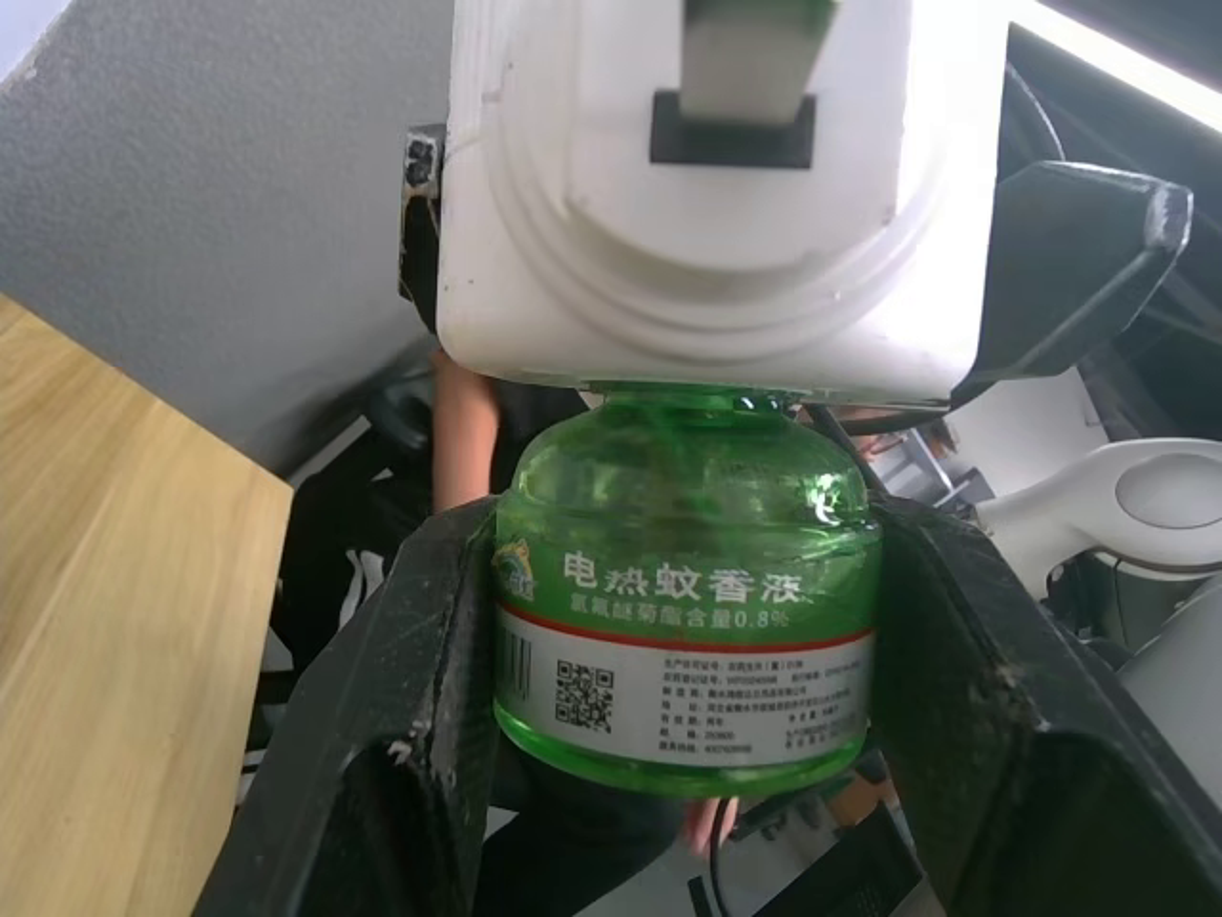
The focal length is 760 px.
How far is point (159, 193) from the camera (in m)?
0.646
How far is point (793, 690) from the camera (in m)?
0.072
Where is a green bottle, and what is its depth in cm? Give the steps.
Location: (690, 545)
Opposite edges: (499, 583), (873, 600)
Size in pixels = √((873 − 499)² + (600 − 583)²) = 374 px
Physical size ≈ 3.8 cm
Distance = focal length × physical size / size in pixels = 760 × 3.8 / 374 = 7.7 cm
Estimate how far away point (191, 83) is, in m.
0.595
